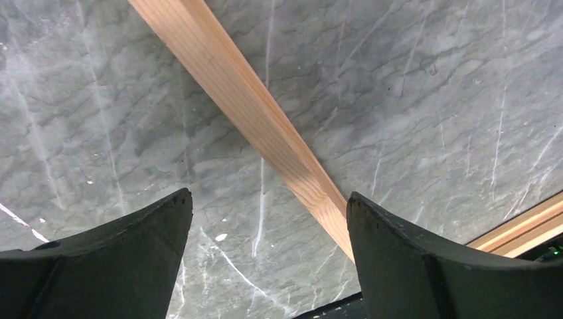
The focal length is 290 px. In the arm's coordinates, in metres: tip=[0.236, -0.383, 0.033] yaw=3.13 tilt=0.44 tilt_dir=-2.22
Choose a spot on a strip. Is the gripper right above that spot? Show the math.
Strip: at (182, 21)
Where the gripper would land: (260, 173)
Gap right in the picture ≈ -0.031 m
Gap up in the picture ≈ 0.083 m
Picture right, in the arm's axes = (cos(yaw), sin(yaw)) = (cos(3.13), sin(3.13)) = (-1.000, 0.012)
Picture up, in the arm's axes = (-sin(yaw), cos(yaw)) = (-0.012, -1.000)
Move = gap right * picture right + gap up * picture up = -0.031 * (-1.000, 0.012) + 0.083 * (-0.012, -1.000) = (0.030, -0.083) m
Goal = tip + move = (0.236, -0.383) + (0.030, -0.083) = (0.266, -0.466) m
Length of the move = sqrt(0.030^2 + (-0.083)^2) = 0.088 m
Lined up (within 0.02 m)? 0.088 >= 0.02, so no
